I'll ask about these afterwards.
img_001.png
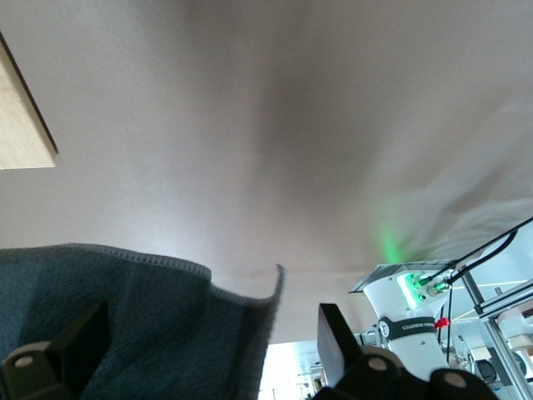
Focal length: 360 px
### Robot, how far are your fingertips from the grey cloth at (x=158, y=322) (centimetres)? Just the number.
2.6

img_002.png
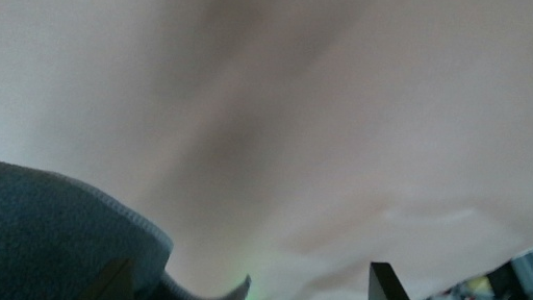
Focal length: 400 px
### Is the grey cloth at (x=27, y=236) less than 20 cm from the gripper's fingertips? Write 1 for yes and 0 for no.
1

